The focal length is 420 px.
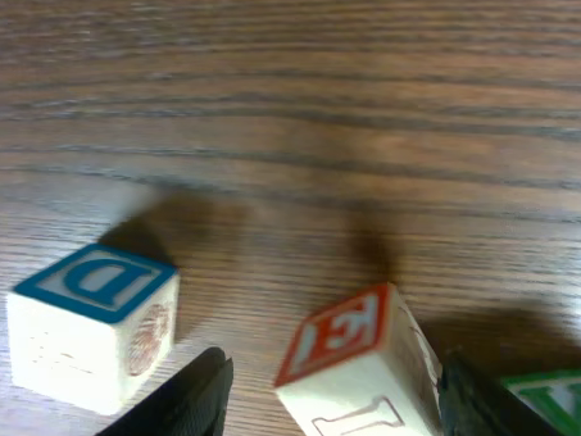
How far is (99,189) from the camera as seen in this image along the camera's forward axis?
128 mm

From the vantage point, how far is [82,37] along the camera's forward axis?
11.3 cm

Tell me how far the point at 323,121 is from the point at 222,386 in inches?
2.60

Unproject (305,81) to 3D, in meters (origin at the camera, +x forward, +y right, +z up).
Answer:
(0.101, 0.004, 0.033)

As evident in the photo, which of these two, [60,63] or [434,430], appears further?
[60,63]

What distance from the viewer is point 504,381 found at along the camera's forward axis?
11.2cm

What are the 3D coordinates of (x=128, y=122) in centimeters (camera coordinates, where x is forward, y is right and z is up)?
(11.8, -4.4, 2.6)

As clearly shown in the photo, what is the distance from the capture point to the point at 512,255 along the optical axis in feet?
0.331

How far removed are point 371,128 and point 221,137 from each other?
40mm

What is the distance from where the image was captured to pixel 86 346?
0.107 m

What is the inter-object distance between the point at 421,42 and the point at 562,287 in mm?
71

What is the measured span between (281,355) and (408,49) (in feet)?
0.312

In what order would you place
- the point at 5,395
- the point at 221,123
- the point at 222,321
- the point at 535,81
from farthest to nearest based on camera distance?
1. the point at 5,395
2. the point at 222,321
3. the point at 221,123
4. the point at 535,81

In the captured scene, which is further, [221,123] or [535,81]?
[221,123]

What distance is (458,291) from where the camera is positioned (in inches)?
4.26

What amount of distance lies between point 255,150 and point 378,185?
33mm

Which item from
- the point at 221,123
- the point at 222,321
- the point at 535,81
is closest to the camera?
the point at 535,81

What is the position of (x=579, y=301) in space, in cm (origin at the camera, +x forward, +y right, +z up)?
(10.0, 7.5, -2.2)

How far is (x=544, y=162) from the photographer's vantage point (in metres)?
0.092

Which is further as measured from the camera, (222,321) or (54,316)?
(222,321)

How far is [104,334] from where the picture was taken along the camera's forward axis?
10.4 cm

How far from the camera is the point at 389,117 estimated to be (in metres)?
0.098

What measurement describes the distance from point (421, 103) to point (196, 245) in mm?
74
